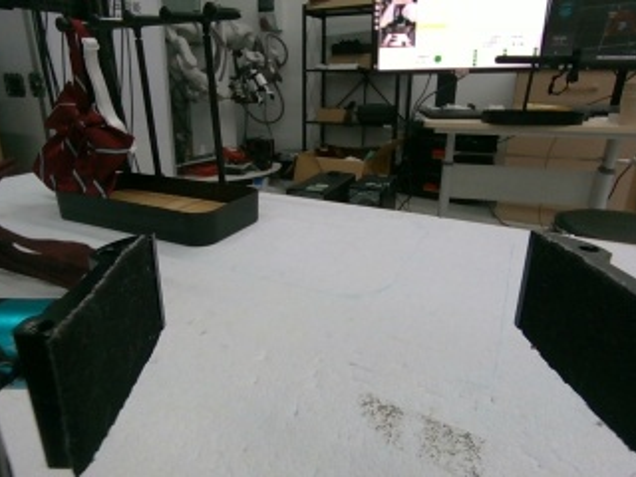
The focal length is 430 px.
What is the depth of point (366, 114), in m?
2.950
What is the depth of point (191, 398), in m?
0.194
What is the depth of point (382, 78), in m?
3.157
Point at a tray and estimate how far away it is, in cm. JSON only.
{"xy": [193, 213], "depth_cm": 35.7}
